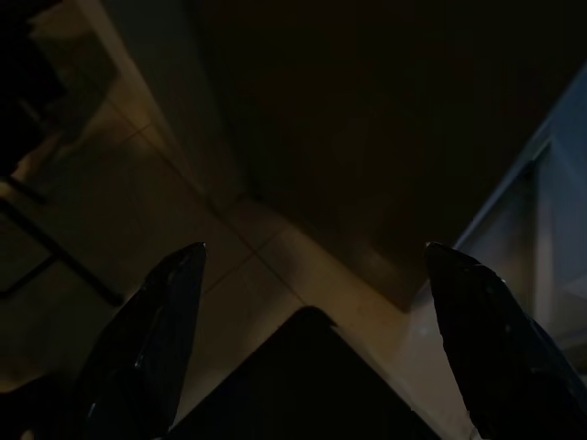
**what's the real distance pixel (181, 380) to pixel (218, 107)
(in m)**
About 0.788 m

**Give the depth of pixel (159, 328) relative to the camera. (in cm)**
About 7.4 cm

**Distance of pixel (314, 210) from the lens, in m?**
About 0.801 m

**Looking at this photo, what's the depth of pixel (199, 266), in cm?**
About 10.8 cm

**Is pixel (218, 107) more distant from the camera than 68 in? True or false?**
False

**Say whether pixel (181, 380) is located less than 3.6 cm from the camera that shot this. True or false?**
False

